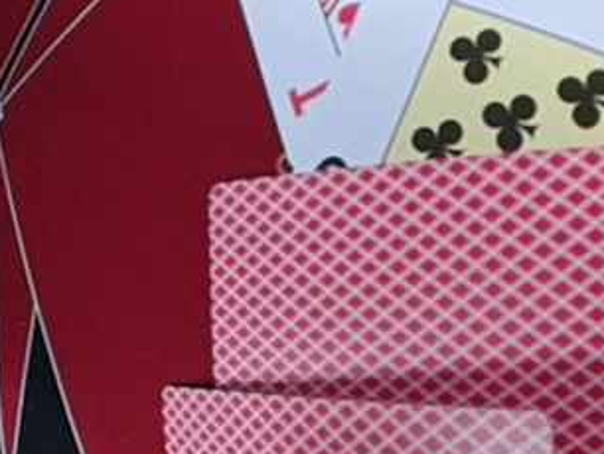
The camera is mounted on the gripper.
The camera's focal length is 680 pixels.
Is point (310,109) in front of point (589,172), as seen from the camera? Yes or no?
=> No.
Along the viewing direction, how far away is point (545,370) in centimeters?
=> Its depth is about 9.8 centimeters.
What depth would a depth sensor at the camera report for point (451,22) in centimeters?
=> I'd say 11.0 centimeters.
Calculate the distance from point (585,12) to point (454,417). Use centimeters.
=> Approximately 6.8 centimeters.
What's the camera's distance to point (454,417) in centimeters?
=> Looks like 10.3 centimeters.
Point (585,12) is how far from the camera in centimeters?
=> About 9.8 centimeters.
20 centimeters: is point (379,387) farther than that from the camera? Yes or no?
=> No.
